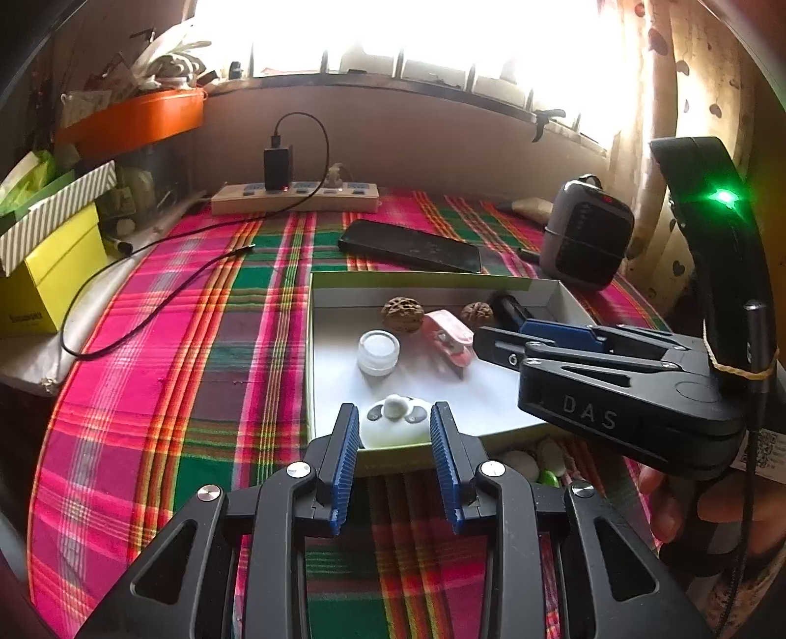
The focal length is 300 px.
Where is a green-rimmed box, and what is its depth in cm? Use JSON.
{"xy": [345, 300], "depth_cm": 24.3}
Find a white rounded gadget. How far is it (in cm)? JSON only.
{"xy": [397, 420], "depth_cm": 15.3}
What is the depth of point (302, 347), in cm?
21.3
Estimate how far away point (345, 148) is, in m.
0.476
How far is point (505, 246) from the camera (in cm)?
40.1
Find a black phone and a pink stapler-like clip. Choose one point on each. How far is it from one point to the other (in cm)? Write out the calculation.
Black phone: pixel (388, 243), depth ≈ 32.5 cm
Pink stapler-like clip: pixel (446, 331), depth ≈ 21.0 cm
Offset in the image plane ≈ 10.7 cm
Depth offset = 32.5 − 21.0 = 11.5 cm
Straight-line distance = √(offset in the image plane² + depth offset²) = √(10.7² + 11.5²) = 15.7 cm
